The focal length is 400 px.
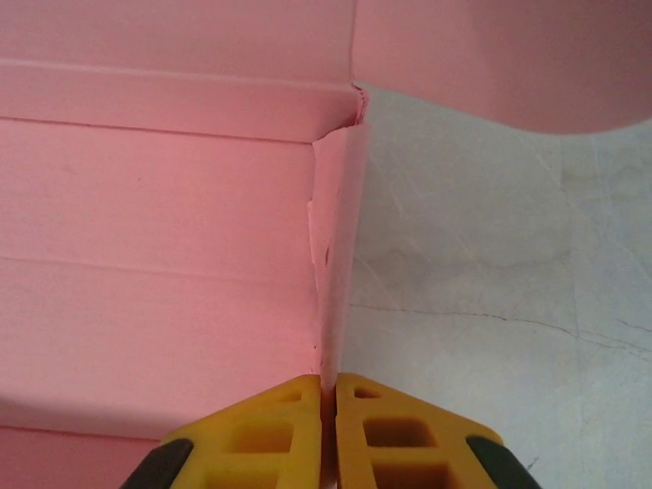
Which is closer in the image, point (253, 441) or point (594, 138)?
point (253, 441)

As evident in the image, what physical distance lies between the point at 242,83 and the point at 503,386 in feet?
0.394

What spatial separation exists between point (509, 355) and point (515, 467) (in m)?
0.074

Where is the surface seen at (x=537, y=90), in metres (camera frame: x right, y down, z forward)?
(0.060, -0.043, 0.111)

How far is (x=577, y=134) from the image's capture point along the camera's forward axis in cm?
11.2

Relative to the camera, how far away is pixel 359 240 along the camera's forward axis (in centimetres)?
11.9

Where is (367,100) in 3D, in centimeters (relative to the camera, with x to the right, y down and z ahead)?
(1.3, -4.1, 11.3)

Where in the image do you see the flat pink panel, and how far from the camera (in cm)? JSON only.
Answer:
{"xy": [153, 255], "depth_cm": 12.2}

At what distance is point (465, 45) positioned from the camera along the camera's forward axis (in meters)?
0.109

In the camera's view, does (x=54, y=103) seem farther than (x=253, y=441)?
Yes

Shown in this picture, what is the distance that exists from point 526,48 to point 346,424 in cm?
10.7

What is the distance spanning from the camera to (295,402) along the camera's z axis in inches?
2.97

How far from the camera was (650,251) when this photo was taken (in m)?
0.116

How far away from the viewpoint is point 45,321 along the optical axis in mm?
127

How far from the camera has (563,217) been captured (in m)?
0.116

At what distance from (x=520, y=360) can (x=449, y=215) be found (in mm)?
51

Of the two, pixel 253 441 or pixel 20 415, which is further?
pixel 20 415

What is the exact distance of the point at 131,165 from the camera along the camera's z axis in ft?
0.388
